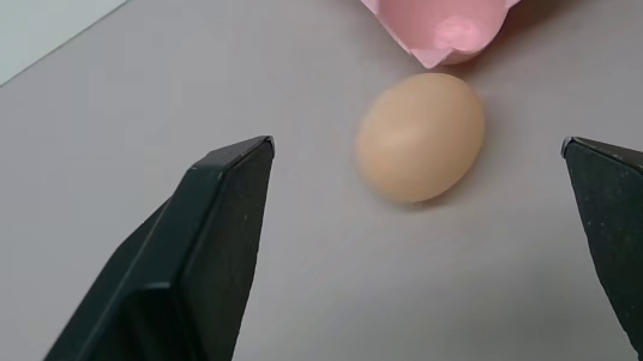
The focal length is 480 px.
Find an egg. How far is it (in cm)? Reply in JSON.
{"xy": [420, 138], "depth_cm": 14.3}
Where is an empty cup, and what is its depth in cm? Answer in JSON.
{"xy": [452, 30], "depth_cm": 19.3}
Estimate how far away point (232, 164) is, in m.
0.077
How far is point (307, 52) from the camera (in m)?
0.201
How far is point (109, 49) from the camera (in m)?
0.236
